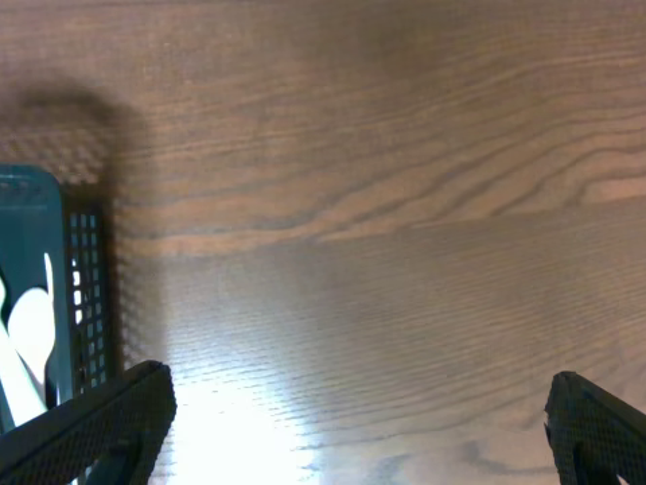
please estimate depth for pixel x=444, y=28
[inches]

About 13.5 inches.

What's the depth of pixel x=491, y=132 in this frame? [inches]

About 13.6 inches.

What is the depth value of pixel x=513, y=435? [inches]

About 13.8 inches.

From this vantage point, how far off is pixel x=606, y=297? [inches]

About 13.8 inches.

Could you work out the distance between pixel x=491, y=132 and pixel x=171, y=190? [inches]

About 10.1 inches.

